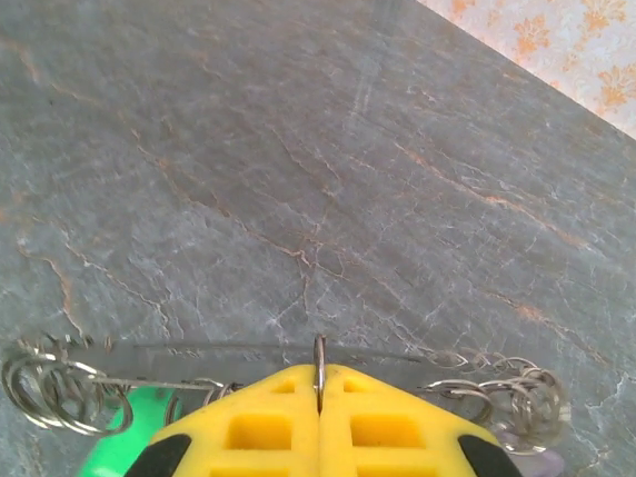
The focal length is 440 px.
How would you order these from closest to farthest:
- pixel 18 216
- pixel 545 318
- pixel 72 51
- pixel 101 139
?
pixel 18 216 < pixel 545 318 < pixel 101 139 < pixel 72 51

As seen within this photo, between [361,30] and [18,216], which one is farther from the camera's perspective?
[361,30]

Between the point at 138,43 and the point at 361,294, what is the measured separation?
0.35 metres

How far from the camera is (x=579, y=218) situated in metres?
0.36

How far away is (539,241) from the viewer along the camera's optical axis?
0.33 m

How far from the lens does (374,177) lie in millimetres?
349

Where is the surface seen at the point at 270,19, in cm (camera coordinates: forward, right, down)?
(54.0, -6.0, -27.7)

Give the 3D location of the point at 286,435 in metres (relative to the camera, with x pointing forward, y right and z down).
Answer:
(0.072, -0.005, 0.032)

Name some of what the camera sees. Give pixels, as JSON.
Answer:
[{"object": "keyring", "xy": [50, 390]}]

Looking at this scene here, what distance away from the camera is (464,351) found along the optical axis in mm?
250

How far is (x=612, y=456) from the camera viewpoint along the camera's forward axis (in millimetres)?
222

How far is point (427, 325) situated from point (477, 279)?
0.193 feet

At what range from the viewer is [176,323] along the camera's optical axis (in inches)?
9.01

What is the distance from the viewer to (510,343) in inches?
10.25

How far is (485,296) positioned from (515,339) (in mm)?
33

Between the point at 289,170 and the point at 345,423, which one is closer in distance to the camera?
the point at 345,423

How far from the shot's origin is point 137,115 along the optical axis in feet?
1.14

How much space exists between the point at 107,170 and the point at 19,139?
0.07 meters
